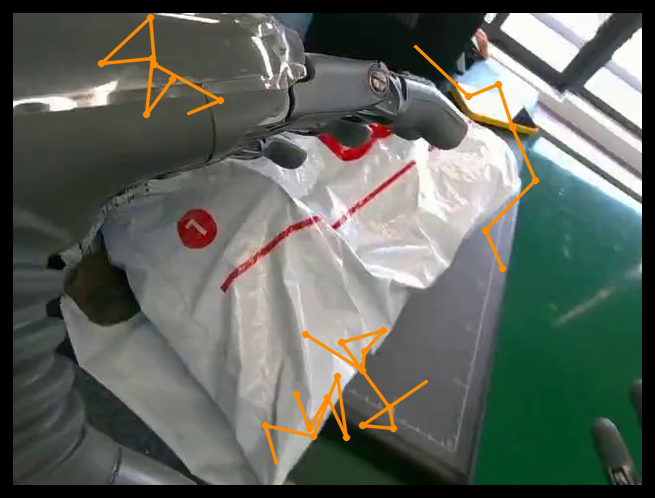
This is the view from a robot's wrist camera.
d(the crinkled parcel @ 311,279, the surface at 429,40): 32.5 centimetres
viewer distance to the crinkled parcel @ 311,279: 19.2 centimetres
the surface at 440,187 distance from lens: 28.8 centimetres
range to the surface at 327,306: 19.1 centimetres
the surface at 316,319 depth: 18.6 centimetres
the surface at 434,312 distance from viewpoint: 30.1 centimetres
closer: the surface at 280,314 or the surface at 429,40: the surface at 280,314
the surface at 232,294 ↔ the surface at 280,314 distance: 2.3 centimetres
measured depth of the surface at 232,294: 18.9 centimetres
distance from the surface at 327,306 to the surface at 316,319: 0.9 centimetres
